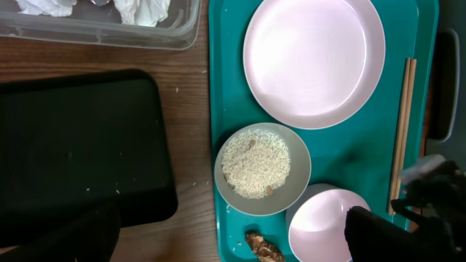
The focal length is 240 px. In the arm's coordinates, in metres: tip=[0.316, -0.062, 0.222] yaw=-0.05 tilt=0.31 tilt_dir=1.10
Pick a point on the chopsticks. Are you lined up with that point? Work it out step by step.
Chopsticks: pixel (402, 131)
Spot straight below the gripper: (211, 128)
Error right in the image ≈ 0.282 m
Error up in the image ≈ -0.007 m
Image right, in the arm's axes = (cos(yaw), sin(yaw)) = (cos(-0.05), sin(-0.05)) = (0.999, -0.050)
Image up, in the arm's axes = (-sin(yaw), cos(yaw)) = (0.050, 0.999)
Move = error right × image right + error up × image up = 0.282 × (0.999, -0.050) + (-0.007) × (0.050, 0.999) = (0.281, -0.021) m
Target = tip + move = (0.316, -0.062) + (0.281, -0.021) = (0.597, -0.083) m
Length of the move = √(0.281² + (-0.021)²) = 0.282 m
Lined up (within 0.02 m)? 0.282 ≥ 0.02, so no
